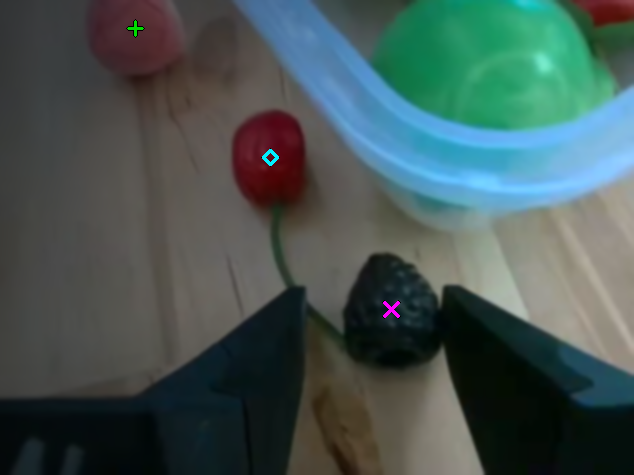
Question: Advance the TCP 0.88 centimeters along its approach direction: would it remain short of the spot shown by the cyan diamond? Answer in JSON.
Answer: {"answer": true}

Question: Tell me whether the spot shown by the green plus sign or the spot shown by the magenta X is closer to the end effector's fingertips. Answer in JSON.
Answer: {"answer": "spot shown by the magenta X"}

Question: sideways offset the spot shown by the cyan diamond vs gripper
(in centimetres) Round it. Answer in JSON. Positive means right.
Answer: {"right_cm": -3}

